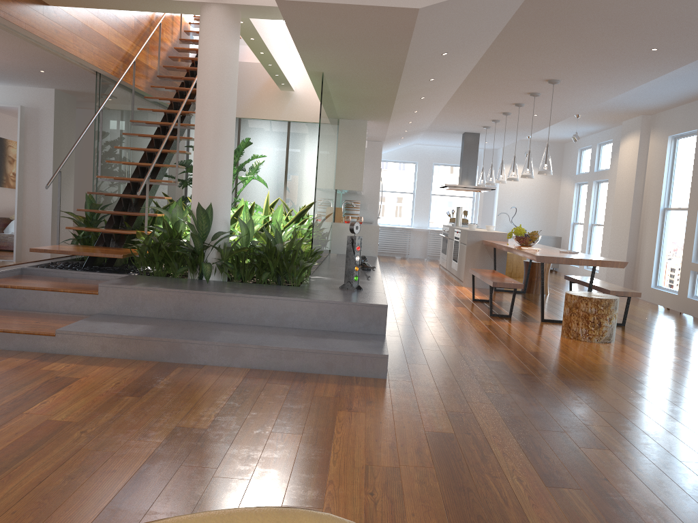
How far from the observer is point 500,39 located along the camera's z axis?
5.03 m

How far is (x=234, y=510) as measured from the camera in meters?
0.61

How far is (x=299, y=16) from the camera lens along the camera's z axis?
156 inches

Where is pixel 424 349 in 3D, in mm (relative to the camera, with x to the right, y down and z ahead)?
(577, 676, 4630)

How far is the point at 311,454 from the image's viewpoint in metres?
2.54

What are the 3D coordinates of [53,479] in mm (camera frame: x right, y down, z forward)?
(-1063, 783, 2174)

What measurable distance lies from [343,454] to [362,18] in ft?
9.03

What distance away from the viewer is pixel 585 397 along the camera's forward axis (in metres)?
3.66

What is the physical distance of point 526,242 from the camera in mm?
7702

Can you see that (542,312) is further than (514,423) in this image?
Yes

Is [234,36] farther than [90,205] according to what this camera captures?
No

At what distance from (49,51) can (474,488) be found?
538cm

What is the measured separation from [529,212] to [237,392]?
1085 cm

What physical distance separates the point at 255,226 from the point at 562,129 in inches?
299

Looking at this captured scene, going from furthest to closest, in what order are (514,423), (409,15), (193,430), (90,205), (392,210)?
1. (392,210)
2. (90,205)
3. (409,15)
4. (514,423)
5. (193,430)

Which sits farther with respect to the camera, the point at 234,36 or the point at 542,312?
the point at 542,312

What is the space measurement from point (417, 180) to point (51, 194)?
7781mm

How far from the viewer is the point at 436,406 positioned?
3295 mm

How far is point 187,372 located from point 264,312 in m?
0.87

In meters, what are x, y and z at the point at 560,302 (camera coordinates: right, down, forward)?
(2.75, 0.54, 7.86)

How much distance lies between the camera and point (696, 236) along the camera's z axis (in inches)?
297

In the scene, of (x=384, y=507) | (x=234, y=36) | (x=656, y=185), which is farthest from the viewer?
(x=656, y=185)

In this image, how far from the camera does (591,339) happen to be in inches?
211
